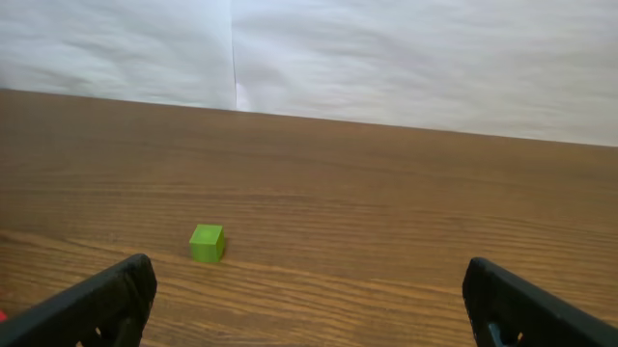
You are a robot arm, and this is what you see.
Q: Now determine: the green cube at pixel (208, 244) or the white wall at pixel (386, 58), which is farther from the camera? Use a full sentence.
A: Of the two, the green cube at pixel (208, 244) and the white wall at pixel (386, 58), the farther is the white wall.
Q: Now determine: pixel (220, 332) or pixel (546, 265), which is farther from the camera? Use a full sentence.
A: Of the two, pixel (220, 332) and pixel (546, 265), the farther is pixel (546, 265).
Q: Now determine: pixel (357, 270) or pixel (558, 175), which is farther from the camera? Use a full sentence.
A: Of the two, pixel (357, 270) and pixel (558, 175), the farther is pixel (558, 175).
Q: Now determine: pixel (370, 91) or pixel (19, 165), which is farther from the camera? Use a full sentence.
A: Of the two, pixel (370, 91) and pixel (19, 165), the farther is pixel (370, 91).
